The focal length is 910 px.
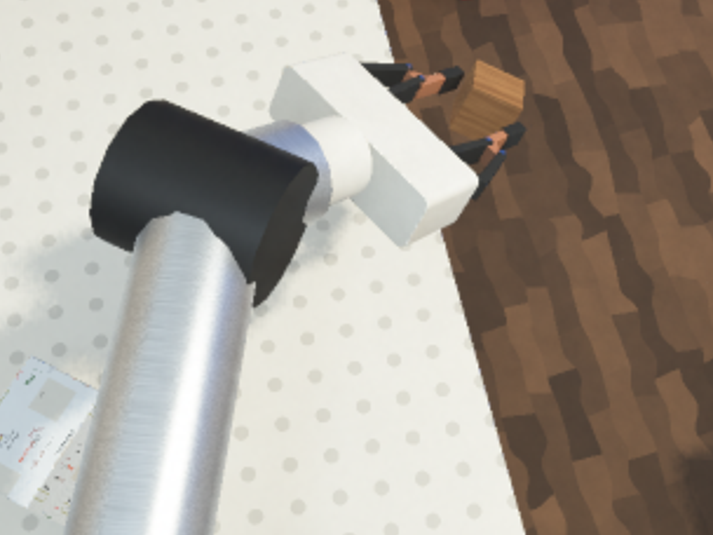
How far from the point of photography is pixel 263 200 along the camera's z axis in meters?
0.50

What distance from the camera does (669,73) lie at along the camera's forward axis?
199.2 cm

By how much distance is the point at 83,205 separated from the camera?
0.92 metres

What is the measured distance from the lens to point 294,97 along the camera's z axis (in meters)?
0.64

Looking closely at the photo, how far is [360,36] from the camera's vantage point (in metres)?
1.00

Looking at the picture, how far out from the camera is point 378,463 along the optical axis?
824 millimetres
